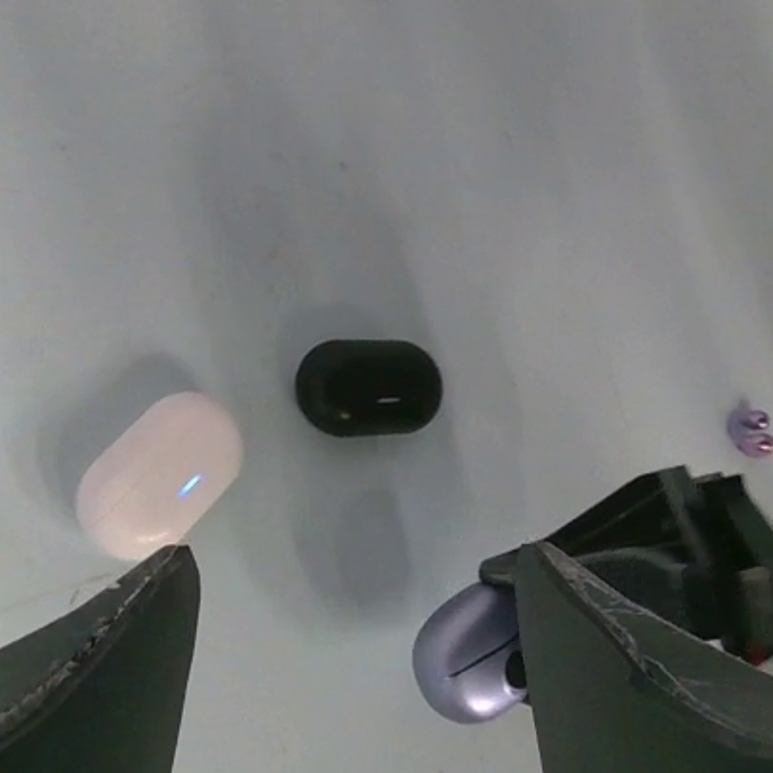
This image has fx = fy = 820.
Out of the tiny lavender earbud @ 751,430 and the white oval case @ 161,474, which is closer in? Comparing the tiny lavender earbud @ 751,430 and the white oval case @ 161,474, the smaller distance from the camera belongs to the white oval case.
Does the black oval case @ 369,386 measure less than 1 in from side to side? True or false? false
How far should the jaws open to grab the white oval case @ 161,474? Side to side, the width of the white oval case @ 161,474 is about 3.9 cm.
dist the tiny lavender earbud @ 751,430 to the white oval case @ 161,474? Measured in 3D, the distance from the tiny lavender earbud @ 751,430 to the white oval case @ 161,474 is 36.0 cm.
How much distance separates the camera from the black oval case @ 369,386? The z-distance from the camera to the black oval case @ 369,386 is 32.9 cm.
